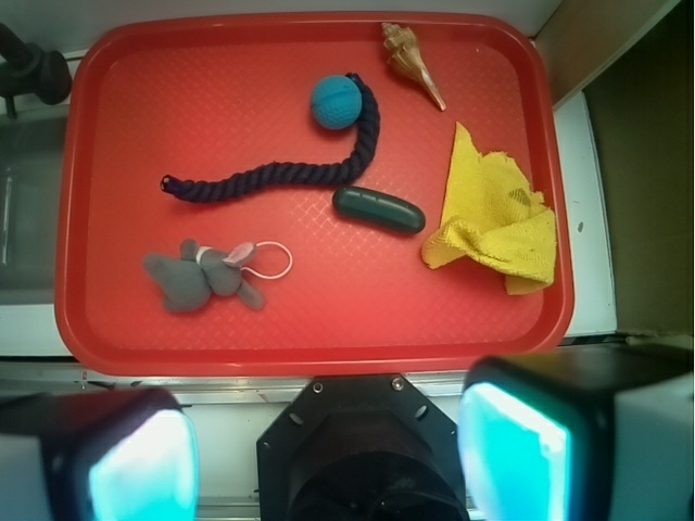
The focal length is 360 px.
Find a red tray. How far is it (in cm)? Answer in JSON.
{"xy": [325, 325], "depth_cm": 28.4}
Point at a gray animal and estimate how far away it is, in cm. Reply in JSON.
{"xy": [200, 277], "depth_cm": 25.0}
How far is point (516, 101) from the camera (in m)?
0.304
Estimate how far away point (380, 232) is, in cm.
29.1
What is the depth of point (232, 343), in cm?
28.1
